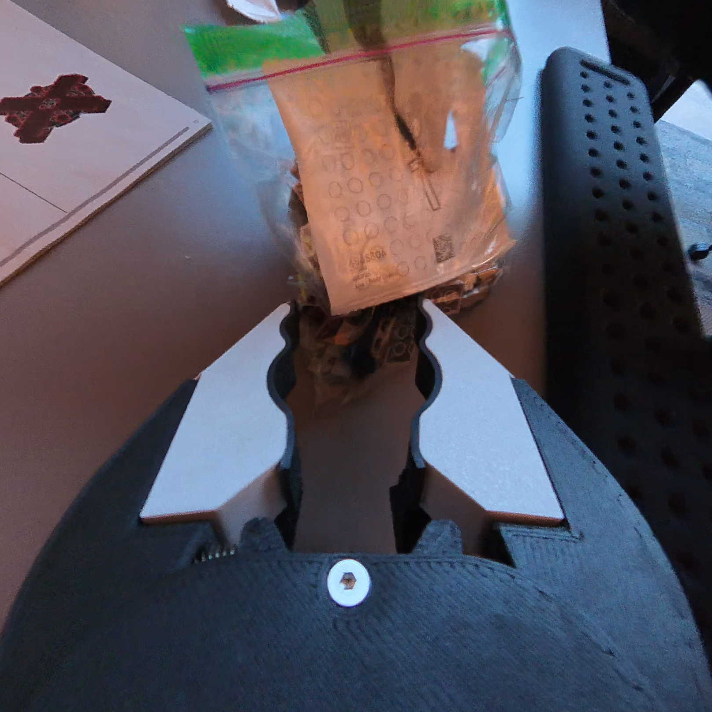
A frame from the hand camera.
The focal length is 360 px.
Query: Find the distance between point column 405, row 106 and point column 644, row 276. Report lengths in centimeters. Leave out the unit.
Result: 19.4
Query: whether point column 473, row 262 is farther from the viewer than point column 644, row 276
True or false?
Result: false
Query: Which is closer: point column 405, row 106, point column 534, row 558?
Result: point column 534, row 558
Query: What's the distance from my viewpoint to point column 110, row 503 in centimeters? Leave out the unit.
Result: 6.7
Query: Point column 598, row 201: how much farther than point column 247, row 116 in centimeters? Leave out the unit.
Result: 11.7
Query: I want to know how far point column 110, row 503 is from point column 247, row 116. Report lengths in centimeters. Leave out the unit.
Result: 11.8
